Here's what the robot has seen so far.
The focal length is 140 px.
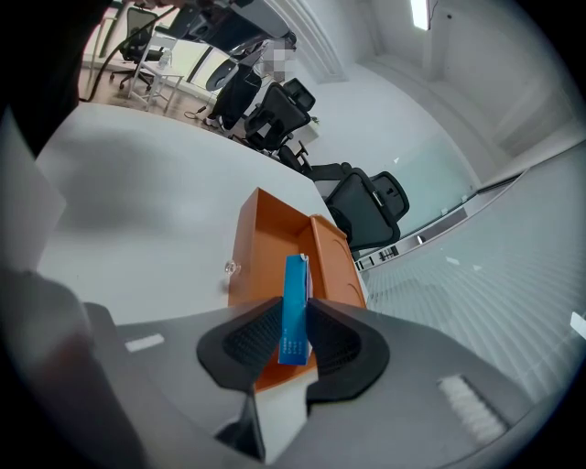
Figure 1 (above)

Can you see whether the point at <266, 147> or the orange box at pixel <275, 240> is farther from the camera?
The point at <266, 147>
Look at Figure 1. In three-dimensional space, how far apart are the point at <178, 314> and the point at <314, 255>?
~0.222 m
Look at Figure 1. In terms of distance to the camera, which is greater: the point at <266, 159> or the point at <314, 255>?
The point at <266, 159>
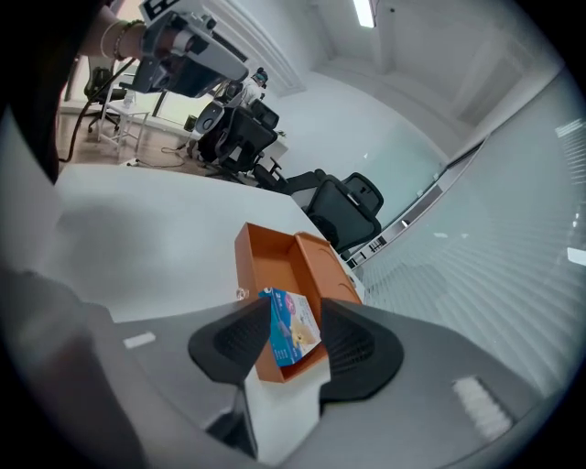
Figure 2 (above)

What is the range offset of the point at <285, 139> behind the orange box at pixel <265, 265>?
~1.847 m
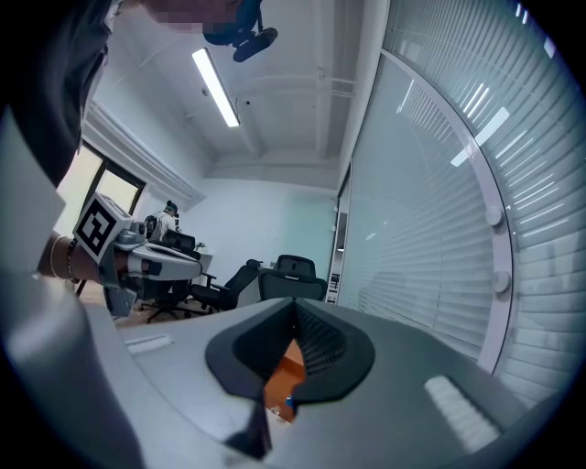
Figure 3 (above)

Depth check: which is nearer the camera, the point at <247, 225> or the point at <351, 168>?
The point at <351, 168>
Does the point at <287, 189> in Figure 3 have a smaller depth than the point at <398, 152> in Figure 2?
Nope
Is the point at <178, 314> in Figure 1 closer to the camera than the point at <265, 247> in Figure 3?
Yep
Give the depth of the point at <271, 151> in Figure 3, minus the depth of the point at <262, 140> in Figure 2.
1.530 m
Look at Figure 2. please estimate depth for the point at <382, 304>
~0.400 m
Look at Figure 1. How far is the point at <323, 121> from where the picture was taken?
~1.996 m
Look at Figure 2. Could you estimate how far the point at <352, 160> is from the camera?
~1.744 m
